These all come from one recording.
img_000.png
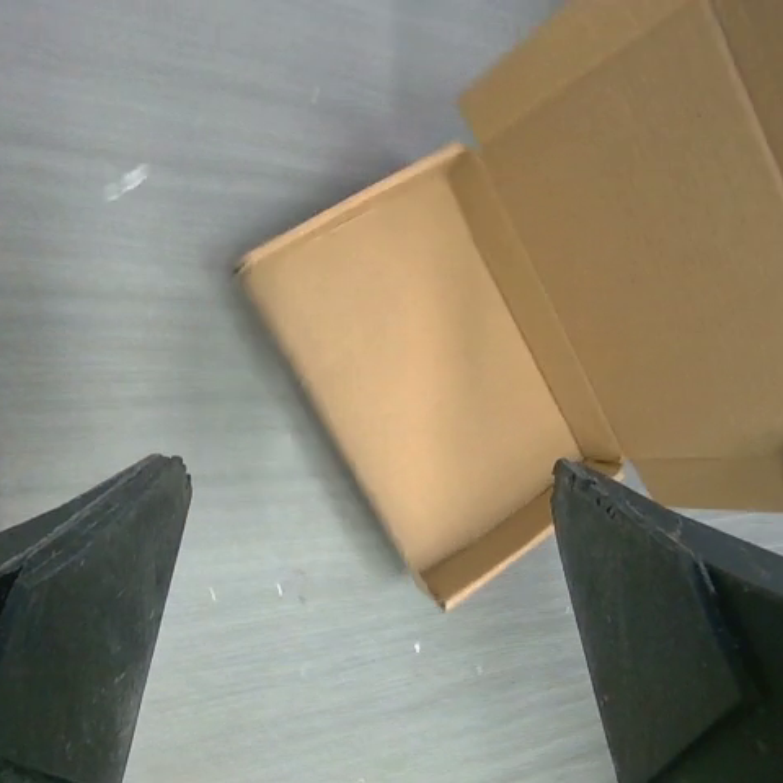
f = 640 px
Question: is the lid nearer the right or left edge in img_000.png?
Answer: Right

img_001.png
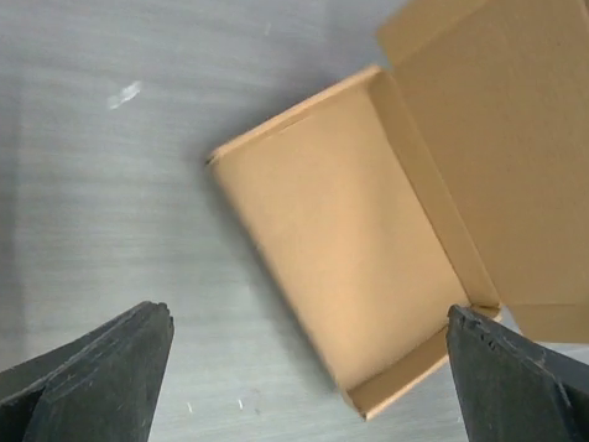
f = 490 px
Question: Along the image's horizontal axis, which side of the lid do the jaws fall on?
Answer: Left

